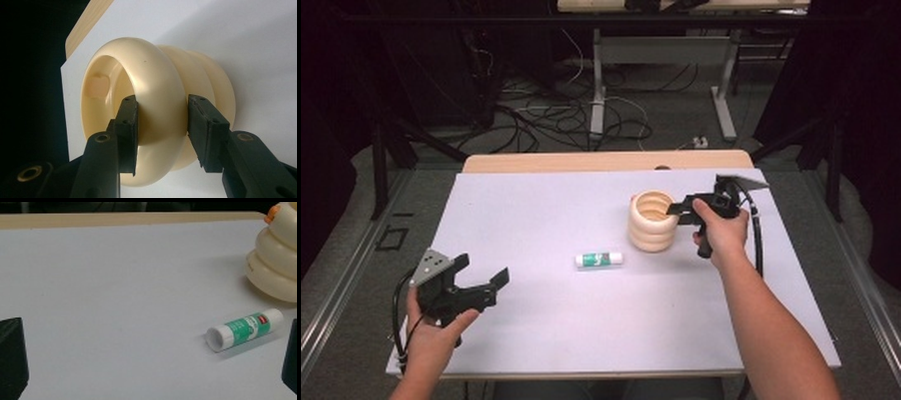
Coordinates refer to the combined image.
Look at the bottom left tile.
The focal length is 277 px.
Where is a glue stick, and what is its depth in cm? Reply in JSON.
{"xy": [244, 329], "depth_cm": 28.4}
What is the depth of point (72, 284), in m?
0.323
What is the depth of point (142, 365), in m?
0.255
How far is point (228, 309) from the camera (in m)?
0.345
